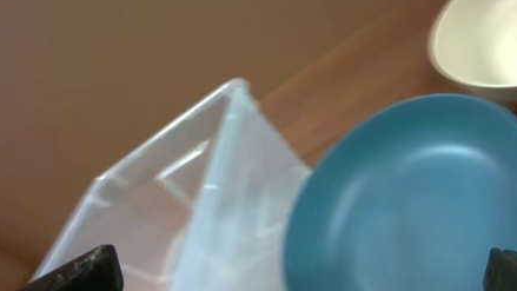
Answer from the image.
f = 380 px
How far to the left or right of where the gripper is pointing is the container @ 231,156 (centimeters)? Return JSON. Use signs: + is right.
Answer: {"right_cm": -6.9}
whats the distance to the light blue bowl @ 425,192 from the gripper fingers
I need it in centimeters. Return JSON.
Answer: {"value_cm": 23.9}
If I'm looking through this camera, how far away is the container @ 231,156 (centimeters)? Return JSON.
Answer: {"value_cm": 31.7}
